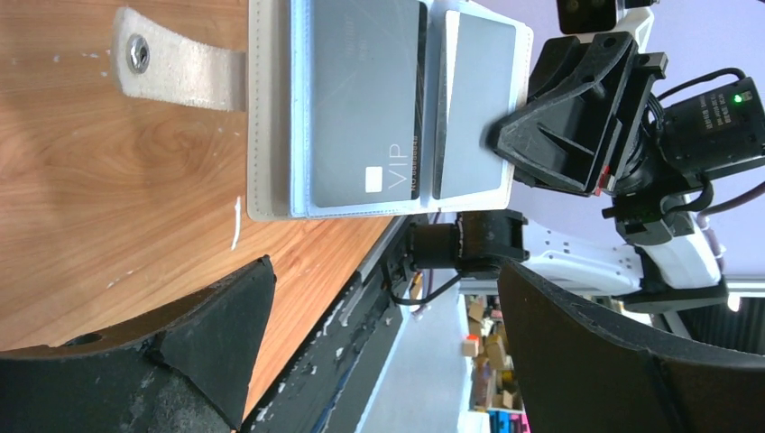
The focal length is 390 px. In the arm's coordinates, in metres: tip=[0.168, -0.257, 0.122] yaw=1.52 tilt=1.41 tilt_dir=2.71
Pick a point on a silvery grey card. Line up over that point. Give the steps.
Silvery grey card: at (367, 32)
Going straight down, the gripper lands at: (167, 277)
Gap right in the picture ≈ -0.028 m, ignoring height (the point only appears right of the landing spot because of the viewpoint)
Gap up in the picture ≈ 0.084 m
Picture right, in the arm's axes = (cos(yaw), sin(yaw)) = (cos(1.52), sin(1.52)) = (0.051, 0.999)
Picture up, in the arm's axes = (-sin(yaw), cos(yaw)) = (-0.999, 0.051)
Move = gap right * picture right + gap up * picture up = -0.028 * (0.051, 0.999) + 0.084 * (-0.999, 0.051) = (-0.085, -0.024) m
Target = tip + move = (0.168, -0.257) + (-0.085, -0.024) = (0.083, -0.281) m
Distance to move = sqrt((-0.085)^2 + (-0.024)^2) = 0.088 m
Already lined up (within 0.02 m)? 0.088 >= 0.02, so no
